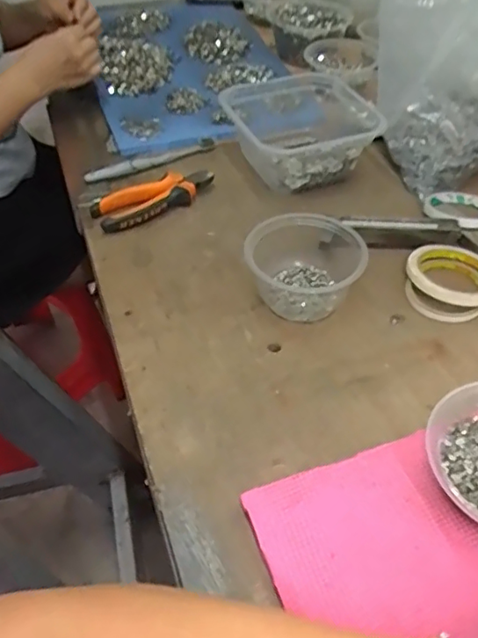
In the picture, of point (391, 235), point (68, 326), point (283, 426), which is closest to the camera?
point (283, 426)

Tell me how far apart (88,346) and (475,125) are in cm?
80.6

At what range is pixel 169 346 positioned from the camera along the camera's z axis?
55.6cm

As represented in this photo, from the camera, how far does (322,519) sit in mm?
421

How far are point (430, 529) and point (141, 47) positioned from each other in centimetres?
85.1

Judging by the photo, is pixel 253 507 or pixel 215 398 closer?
pixel 253 507

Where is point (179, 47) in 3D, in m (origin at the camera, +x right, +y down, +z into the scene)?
(-0.097, -0.445, 0.955)

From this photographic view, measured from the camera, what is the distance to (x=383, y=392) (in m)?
0.512

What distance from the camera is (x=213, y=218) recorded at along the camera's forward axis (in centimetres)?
68.0

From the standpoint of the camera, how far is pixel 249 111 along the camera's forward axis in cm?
78.6

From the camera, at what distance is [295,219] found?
575mm

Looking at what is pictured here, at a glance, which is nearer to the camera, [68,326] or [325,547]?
[325,547]

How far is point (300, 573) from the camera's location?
400 millimetres

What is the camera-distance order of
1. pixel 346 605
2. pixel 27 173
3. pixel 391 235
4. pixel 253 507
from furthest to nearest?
pixel 27 173, pixel 391 235, pixel 253 507, pixel 346 605

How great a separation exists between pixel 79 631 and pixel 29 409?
59.1 cm

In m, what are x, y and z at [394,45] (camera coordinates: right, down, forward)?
(0.183, -0.323, 0.674)

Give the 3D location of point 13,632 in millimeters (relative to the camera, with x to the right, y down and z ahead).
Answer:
(-106, 148, 287)

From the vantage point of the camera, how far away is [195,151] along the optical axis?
0.760 meters

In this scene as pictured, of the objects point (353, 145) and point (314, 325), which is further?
point (353, 145)

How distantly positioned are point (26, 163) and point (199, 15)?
17.66 inches

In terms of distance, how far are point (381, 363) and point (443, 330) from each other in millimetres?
80

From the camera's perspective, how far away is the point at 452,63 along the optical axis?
2.173 feet

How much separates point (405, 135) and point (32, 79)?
0.472 meters
